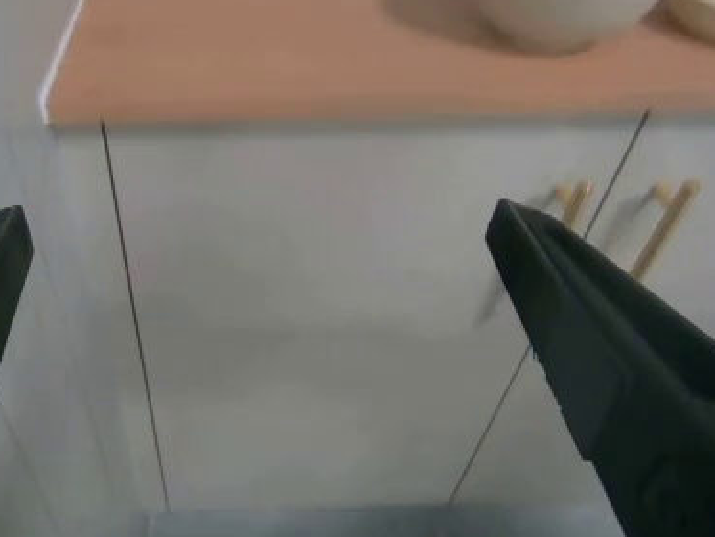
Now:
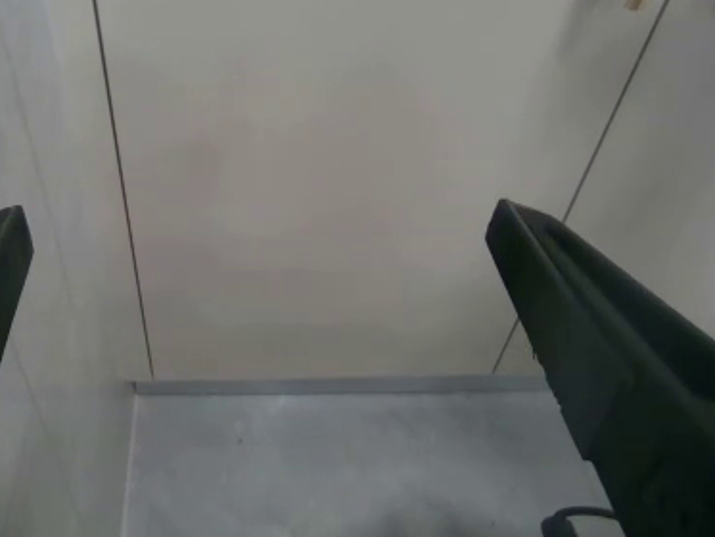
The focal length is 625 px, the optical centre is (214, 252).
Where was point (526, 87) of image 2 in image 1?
[457, 350]
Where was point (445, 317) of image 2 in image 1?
[408, 470]
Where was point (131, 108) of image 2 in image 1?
[167, 362]
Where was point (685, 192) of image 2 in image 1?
hidden
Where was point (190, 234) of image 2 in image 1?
[208, 425]
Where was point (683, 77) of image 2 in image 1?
hidden
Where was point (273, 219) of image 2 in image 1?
[271, 417]
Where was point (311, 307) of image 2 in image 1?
[301, 464]
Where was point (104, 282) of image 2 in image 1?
[140, 452]
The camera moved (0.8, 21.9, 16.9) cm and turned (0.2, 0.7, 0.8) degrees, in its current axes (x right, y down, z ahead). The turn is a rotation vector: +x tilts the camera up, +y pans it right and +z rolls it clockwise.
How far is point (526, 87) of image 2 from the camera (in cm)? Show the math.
In image 1: (457, 350)
Lens distortion: small
Corrected for the turn = (457, 350) rotated by (-0.2, -0.7, -0.8) degrees = (450, 348)
Shift in y = 348 − 87 = 261 px
Pixels from centre = 348 − 252 = 96 px
Depth = (focal length × move down − pixels from centre × move ahead) / shift = (625 × 21.9 − 96 × 16.9) / 261 = (13687.5 − 1622.4) / 261 = 12065.1 / 261 = 46.2 cm
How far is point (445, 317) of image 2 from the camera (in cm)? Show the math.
In image 1: (408, 470)
Lens distortion: small
Corrected for the turn = (408, 470) rotated by (-0.2, -0.7, -0.8) degrees = (403, 469)
Shift in y = 469 − 317 = 152 px
Pixels from centre = 469 − 252 = 217 px
Depth = (focal length × move down − pixels from centre × move ahead) / shift = (625 × 21.9 − 217 × 16.9) / 152 = (13687.5 − 3667.3) / 152 = 10020.2 / 152 = 65.9 cm
